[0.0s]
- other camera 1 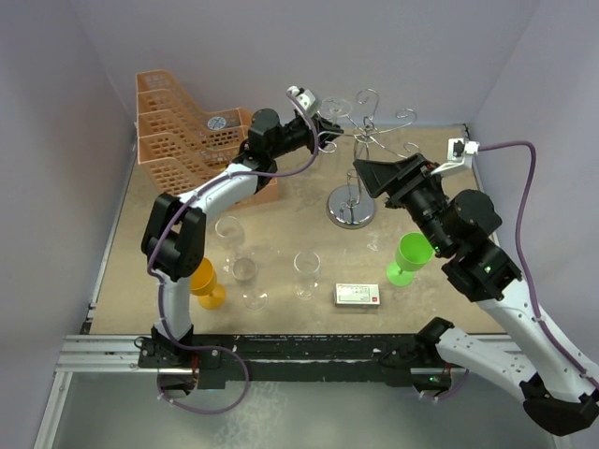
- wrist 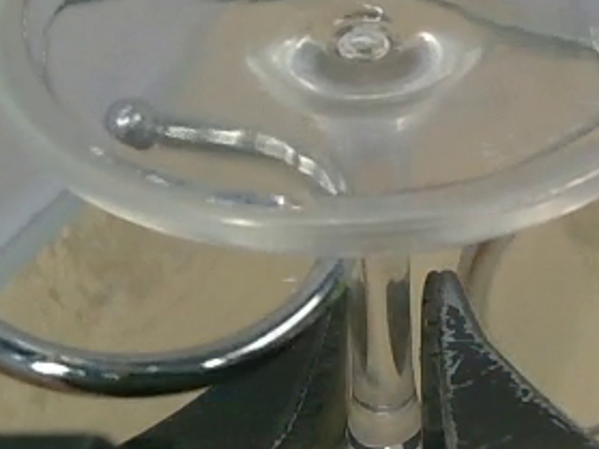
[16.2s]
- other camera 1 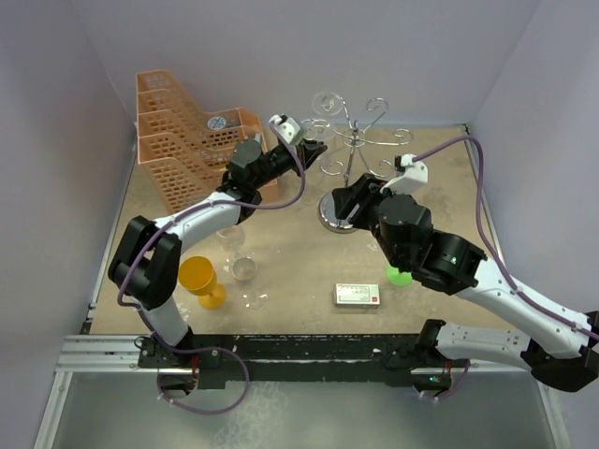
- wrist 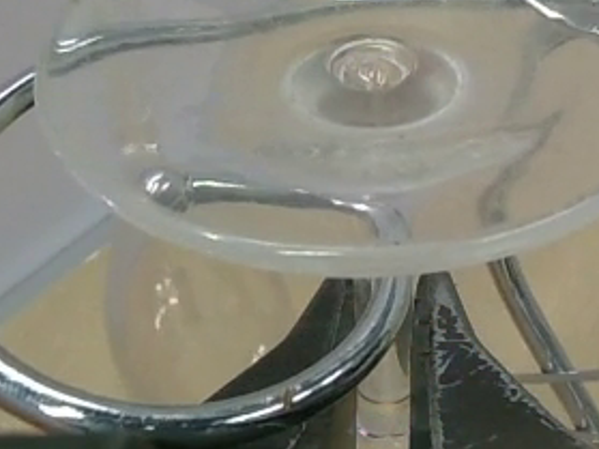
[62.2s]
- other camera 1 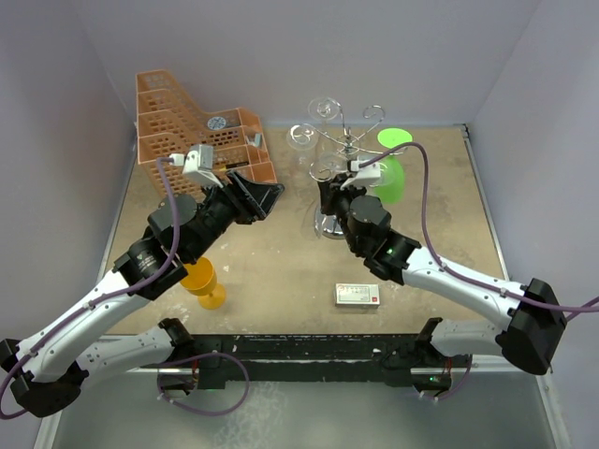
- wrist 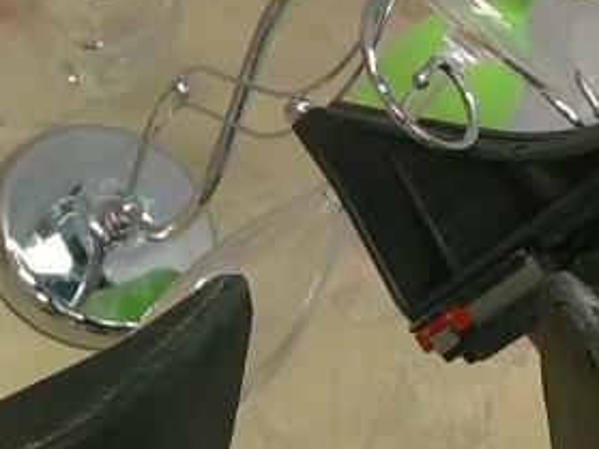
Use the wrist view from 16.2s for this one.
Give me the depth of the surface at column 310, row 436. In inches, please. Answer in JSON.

{"value_in": 3.2}

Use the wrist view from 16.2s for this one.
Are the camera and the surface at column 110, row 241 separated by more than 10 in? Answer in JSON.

{"value": true}

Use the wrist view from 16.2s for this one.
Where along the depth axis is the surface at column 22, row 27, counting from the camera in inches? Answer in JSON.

{"value_in": 19.5}

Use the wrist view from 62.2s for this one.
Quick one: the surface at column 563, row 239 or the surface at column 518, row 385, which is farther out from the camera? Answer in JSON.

{"value": "surface at column 518, row 385"}

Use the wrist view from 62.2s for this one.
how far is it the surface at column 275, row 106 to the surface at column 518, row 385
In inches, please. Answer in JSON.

{"value_in": 12.6}

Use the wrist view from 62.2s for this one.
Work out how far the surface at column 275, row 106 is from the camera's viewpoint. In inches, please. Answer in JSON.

{"value_in": 27.5}

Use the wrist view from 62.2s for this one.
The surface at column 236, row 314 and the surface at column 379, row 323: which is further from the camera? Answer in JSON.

{"value": "surface at column 379, row 323"}

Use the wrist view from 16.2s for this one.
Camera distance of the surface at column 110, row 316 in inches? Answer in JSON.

{"value_in": 20.7}

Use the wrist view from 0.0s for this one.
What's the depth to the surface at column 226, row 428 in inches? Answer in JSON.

{"value_in": 3.3}

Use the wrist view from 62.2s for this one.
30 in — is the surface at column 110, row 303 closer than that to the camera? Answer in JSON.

{"value": true}

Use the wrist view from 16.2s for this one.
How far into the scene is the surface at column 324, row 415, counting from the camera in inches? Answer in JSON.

{"value_in": 3.5}

